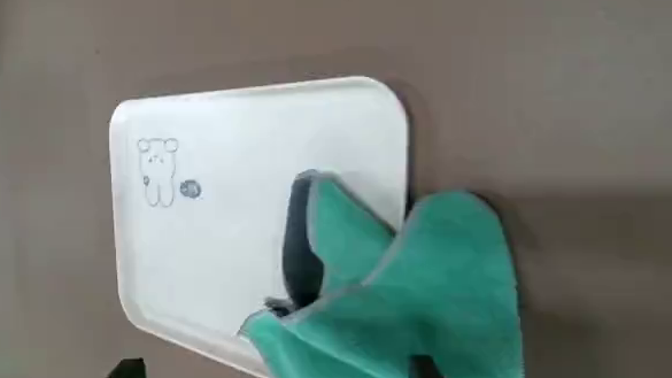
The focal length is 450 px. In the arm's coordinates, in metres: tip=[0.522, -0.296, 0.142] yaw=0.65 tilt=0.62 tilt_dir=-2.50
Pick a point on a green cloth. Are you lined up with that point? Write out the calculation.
Green cloth: pixel (408, 294)
Spot straight below the gripper: (407, 283)
Gap right in the image ≈ 0.001 m
Gap up in the image ≈ -0.006 m
Image right, in the arm's axes = (cos(yaw), sin(yaw)) = (cos(0.65), sin(0.65)) = (0.796, 0.605)
Image up, in the arm's axes = (-sin(yaw), cos(yaw)) = (-0.605, 0.796)
Move = gap right × image right + gap up × image up = 0.001 × (0.796, 0.605) + (-0.006) × (-0.605, 0.796) = (0.004, -0.004) m
New position = tip + move = (0.522, -0.296) + (0.004, -0.004) = (0.526, -0.300) m
Length of the move = √(0.004² + (-0.004)²) = 0.006 m
Lined up (within 0.02 m)? 0.006 < 0.02, so yes
